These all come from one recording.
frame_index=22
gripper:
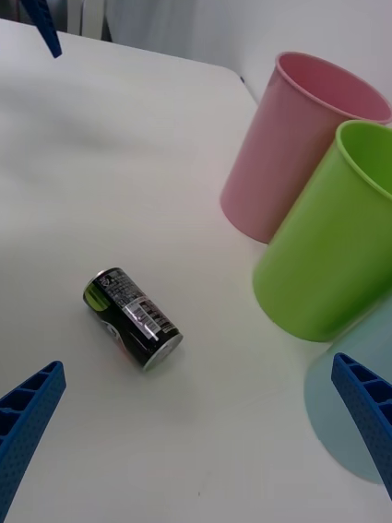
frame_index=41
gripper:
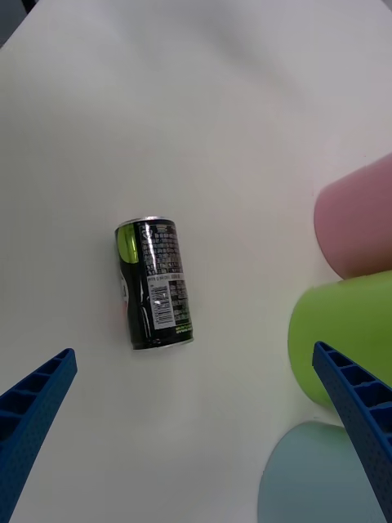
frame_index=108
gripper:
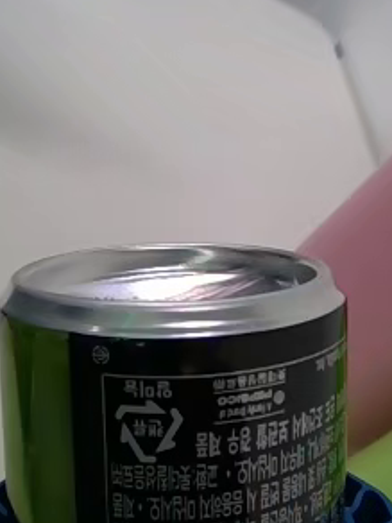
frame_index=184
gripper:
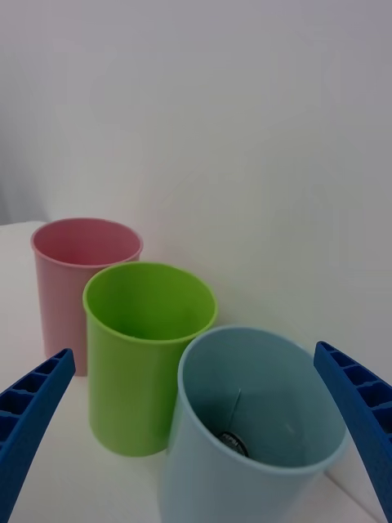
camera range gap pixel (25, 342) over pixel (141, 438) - 15.5 cm
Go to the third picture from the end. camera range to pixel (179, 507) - 27.1 cm
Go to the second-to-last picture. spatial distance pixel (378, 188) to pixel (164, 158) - 21.4 cm
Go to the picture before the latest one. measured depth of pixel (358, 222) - 41.9 cm
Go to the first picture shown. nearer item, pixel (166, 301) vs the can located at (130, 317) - the can located at (130, 317)
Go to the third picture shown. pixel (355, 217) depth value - 42.4 cm
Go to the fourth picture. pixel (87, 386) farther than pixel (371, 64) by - 19.5 cm
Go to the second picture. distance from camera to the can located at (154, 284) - 24.9 cm
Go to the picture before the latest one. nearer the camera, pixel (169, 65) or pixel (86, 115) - pixel (86, 115)
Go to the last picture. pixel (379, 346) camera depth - 39.1 cm
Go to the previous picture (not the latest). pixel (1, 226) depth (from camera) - 44.2 cm
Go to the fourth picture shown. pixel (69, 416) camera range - 47.3 cm
